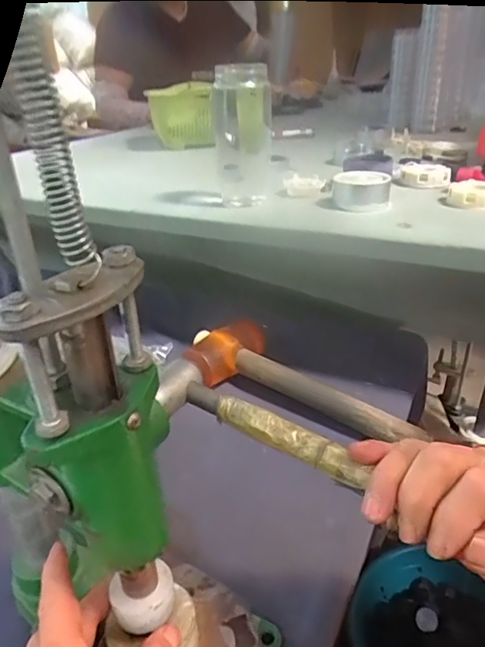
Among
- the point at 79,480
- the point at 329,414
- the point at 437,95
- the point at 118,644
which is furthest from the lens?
the point at 437,95

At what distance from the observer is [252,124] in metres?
0.600

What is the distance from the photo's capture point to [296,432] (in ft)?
0.968

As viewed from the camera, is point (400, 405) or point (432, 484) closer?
point (432, 484)

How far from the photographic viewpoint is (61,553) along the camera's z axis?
12.45 inches

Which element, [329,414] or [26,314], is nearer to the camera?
[26,314]

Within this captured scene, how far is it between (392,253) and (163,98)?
0.660m

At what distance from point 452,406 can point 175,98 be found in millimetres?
790

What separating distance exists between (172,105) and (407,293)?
63.1 centimetres

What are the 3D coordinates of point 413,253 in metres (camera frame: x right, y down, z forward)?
(0.169, -0.069, 0.506)

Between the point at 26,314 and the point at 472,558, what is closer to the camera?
the point at 26,314

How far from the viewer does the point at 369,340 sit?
0.695 meters

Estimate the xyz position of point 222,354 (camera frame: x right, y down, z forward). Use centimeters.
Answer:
(-2.4, 3.7, 60.9)

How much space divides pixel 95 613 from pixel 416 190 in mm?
611

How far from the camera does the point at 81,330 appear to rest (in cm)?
22.1

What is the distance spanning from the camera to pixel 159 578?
317mm

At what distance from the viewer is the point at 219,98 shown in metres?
0.622

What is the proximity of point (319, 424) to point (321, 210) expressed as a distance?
0.253m

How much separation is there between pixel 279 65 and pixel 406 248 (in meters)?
1.235

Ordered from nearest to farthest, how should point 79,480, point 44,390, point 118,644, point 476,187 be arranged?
point 44,390
point 79,480
point 118,644
point 476,187

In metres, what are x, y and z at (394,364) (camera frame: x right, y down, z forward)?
(0.209, 0.057, 0.707)

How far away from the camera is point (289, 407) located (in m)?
0.581

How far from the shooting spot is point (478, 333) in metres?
0.660
